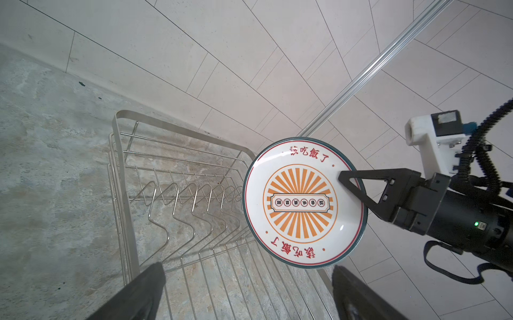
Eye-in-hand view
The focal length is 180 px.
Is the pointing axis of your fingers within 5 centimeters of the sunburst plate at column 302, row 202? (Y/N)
N
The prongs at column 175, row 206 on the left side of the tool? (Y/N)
Y
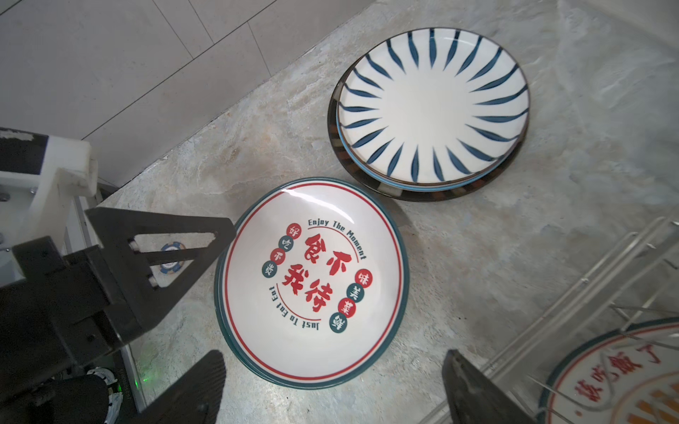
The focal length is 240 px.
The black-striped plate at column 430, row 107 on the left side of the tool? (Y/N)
N
